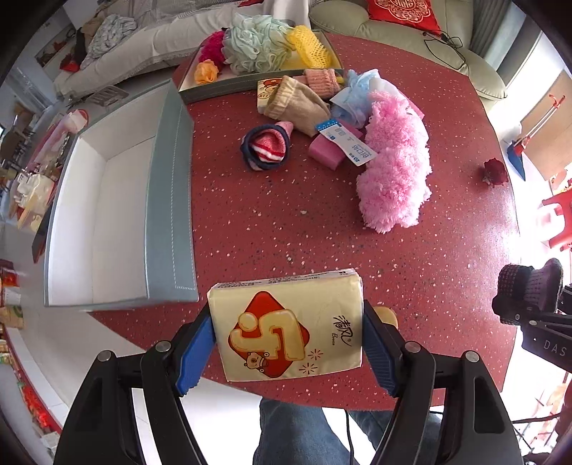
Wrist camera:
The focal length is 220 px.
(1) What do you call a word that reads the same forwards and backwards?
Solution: A palindrome
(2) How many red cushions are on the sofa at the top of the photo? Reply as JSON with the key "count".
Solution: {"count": 1}
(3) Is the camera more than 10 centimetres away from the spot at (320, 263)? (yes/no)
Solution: Yes
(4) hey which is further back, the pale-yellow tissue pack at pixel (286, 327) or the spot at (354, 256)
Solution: The spot at (354, 256)
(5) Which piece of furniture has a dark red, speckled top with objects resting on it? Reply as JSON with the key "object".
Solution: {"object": "table"}
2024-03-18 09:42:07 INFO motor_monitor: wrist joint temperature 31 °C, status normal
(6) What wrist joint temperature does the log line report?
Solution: 31 °C
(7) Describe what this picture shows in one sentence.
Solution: Robot grippers hold a pale-yellow pack with a red cartoon design above a speckled red table, with an empty open box on the left and a jumble of soft, colourful items at the far side.
